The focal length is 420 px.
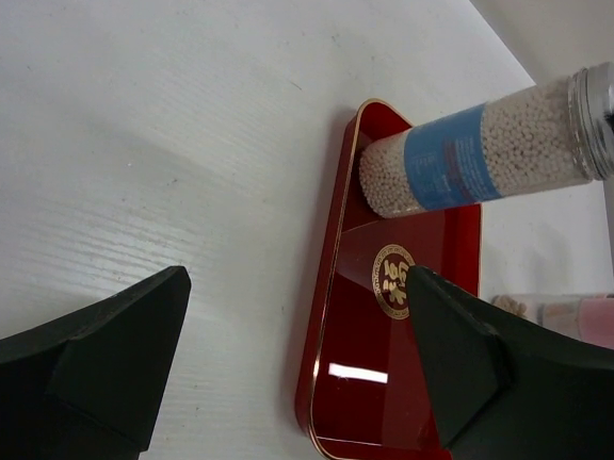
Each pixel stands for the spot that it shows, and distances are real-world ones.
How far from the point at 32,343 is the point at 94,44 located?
0.554 ft

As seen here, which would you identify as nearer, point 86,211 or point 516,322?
point 516,322

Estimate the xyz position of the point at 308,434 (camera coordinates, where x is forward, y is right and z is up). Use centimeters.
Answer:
(21.3, 0.1, -10.6)

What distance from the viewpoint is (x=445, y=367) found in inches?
4.33

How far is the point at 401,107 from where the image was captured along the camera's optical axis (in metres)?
0.357

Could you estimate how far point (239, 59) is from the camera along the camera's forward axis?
25.1cm

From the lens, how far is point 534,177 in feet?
0.698

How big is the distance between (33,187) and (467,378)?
0.575 ft

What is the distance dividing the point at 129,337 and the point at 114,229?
101mm

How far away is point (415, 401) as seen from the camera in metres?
0.301

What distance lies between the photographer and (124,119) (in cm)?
19.9

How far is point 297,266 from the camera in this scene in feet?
0.831

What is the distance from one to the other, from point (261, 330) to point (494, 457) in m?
0.160

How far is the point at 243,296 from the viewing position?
0.740ft

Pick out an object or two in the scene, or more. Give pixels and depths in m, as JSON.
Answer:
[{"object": "pink-capped bottle", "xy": [604, 323], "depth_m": 0.331}]

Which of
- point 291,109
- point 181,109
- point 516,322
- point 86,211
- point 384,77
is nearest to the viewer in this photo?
point 516,322

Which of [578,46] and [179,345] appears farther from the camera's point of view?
[578,46]

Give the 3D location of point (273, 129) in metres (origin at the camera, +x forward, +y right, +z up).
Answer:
(0.260, -0.021, 0.063)
